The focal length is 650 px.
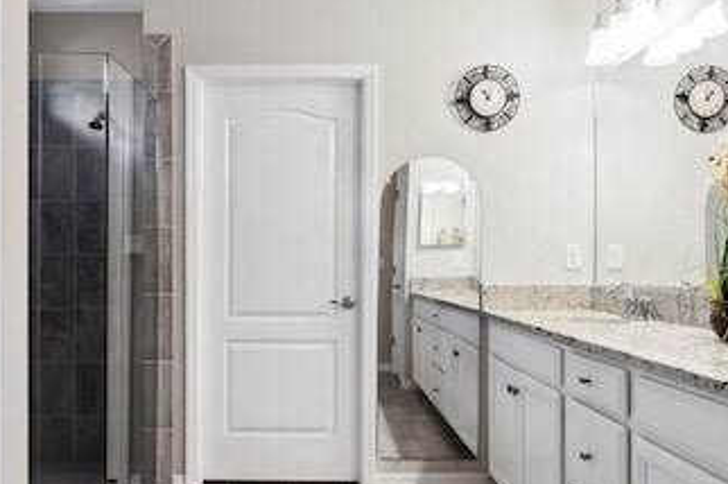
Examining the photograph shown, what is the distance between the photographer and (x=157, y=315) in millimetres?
3142

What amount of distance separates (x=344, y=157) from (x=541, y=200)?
100 cm

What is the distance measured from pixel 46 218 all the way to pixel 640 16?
102 inches

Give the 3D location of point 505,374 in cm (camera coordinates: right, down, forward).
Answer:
(60, 57, 278)

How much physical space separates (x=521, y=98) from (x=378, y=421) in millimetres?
1745

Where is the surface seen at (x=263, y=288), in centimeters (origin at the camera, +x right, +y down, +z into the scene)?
(-51, 24, 325)

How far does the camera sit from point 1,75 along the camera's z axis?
1.50m

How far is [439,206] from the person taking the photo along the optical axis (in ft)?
10.7

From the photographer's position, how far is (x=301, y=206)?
10.8 feet

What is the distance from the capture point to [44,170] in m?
2.62

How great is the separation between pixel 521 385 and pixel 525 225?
101cm

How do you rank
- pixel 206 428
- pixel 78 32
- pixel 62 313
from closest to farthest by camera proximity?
pixel 62 313, pixel 206 428, pixel 78 32

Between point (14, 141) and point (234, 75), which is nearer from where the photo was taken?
point (14, 141)

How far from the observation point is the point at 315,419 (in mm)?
3237

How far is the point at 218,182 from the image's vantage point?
3.26 metres

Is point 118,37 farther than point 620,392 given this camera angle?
Yes

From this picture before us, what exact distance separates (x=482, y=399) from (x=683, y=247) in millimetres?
1145

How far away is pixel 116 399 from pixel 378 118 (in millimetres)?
1784

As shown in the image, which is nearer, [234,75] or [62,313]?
[62,313]

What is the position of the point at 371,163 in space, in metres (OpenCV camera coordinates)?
(0.03, -0.37, 3.21)

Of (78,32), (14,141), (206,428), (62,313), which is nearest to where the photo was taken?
(14,141)

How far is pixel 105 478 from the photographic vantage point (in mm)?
2483

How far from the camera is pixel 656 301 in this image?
109 inches
